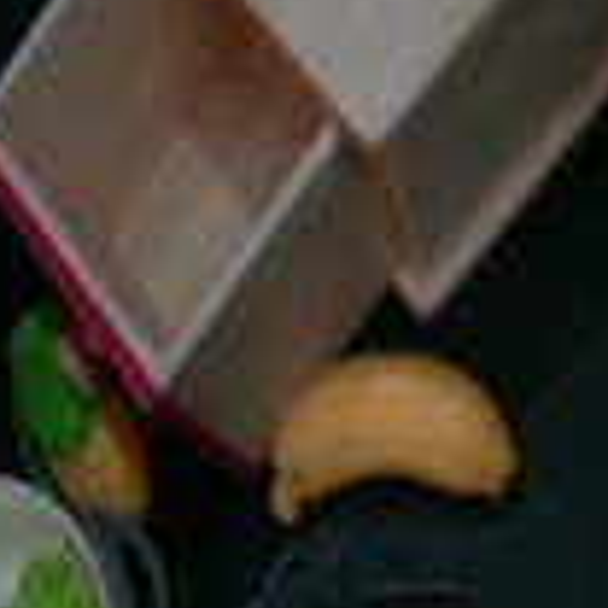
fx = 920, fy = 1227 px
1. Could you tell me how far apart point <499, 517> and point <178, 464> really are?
around 134 millimeters
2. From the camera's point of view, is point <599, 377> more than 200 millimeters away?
yes
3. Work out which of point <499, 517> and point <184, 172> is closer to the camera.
point <499, 517>
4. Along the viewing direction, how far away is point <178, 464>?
around 387 millimeters
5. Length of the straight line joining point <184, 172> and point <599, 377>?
around 186 millimeters
